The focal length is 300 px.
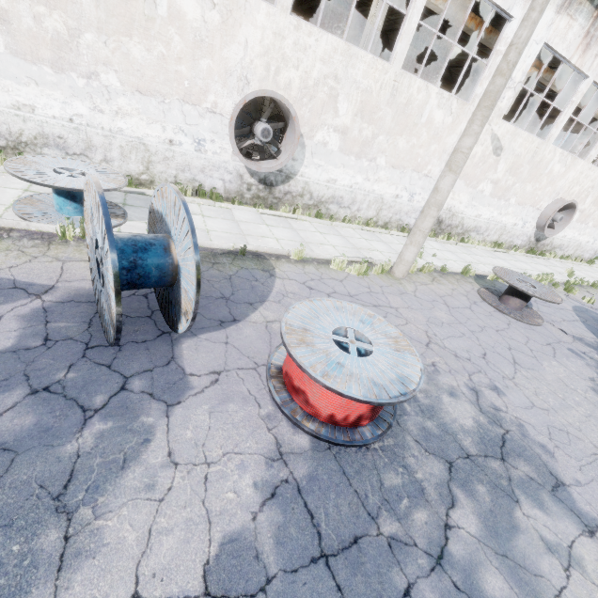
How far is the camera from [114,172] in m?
7.12

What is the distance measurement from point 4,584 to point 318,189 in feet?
38.0

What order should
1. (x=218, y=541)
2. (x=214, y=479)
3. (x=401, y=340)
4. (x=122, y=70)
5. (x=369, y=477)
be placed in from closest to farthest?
(x=218, y=541)
(x=214, y=479)
(x=369, y=477)
(x=401, y=340)
(x=122, y=70)

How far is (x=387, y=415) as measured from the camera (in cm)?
442

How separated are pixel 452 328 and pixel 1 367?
820cm

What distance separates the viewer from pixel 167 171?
9347 mm

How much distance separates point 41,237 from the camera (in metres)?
5.68

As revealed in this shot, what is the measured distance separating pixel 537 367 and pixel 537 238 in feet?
51.8

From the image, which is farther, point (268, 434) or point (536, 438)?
point (536, 438)

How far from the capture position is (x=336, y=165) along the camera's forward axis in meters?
11.2

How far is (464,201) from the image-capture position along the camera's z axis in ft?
48.0

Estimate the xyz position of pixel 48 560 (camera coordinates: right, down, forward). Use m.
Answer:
(-1.90, 1.98, 2.29)

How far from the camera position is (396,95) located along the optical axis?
10.5 metres

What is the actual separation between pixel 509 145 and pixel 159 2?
1434cm

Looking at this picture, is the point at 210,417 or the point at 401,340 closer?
the point at 210,417

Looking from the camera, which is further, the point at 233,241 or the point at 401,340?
the point at 233,241

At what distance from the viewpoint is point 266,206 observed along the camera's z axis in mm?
11153

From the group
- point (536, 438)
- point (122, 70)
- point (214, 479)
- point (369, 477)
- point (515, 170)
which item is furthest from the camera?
point (515, 170)

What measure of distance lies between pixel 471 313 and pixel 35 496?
9.37 meters

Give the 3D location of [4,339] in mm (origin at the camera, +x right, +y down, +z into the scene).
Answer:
(-3624, 503, 3701)

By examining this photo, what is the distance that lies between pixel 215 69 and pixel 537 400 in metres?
11.1

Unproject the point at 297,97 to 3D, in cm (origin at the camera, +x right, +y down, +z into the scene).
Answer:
(-4, -633, 943)

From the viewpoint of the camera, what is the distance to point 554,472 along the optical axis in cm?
447
